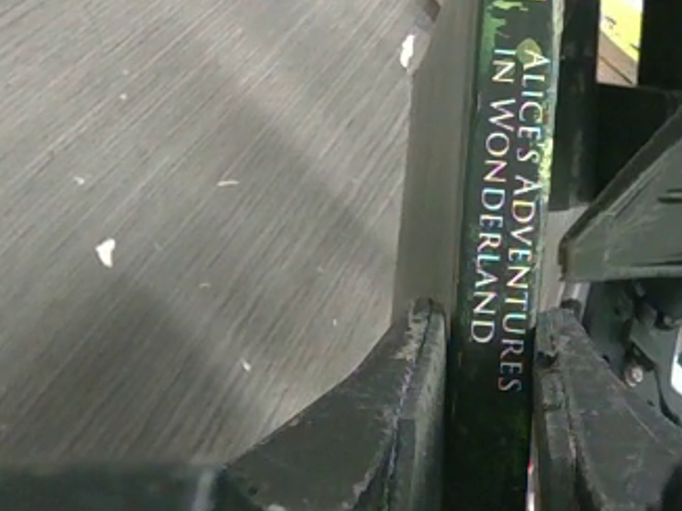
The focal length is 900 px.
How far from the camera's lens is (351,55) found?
0.462 meters

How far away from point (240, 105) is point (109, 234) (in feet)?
0.313

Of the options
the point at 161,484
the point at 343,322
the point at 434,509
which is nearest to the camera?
the point at 161,484

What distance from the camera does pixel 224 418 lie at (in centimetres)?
32.4

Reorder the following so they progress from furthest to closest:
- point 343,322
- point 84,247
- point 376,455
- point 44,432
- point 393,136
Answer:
point 393,136 → point 343,322 → point 84,247 → point 44,432 → point 376,455

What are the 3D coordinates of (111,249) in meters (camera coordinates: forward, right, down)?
(0.325, -0.076, -0.003)

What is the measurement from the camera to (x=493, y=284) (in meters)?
0.129

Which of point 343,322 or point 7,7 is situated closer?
point 7,7

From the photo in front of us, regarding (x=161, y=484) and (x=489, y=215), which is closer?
(x=161, y=484)

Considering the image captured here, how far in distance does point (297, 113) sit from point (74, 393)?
172mm

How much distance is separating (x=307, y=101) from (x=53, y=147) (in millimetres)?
132

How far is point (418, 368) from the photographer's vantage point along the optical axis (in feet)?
0.363

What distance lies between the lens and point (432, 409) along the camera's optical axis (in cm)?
10.5

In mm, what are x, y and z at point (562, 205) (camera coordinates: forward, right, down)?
(339, 86, -19)

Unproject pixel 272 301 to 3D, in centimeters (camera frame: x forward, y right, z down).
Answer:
(36.0, -2.5, 1.7)

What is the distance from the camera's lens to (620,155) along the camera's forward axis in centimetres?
33.0

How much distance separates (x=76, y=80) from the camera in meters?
0.346

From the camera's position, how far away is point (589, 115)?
0.334 metres

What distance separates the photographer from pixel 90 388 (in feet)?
0.981

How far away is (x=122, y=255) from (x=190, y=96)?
0.275 feet

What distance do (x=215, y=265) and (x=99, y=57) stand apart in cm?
9.1

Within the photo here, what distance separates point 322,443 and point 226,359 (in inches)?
9.88
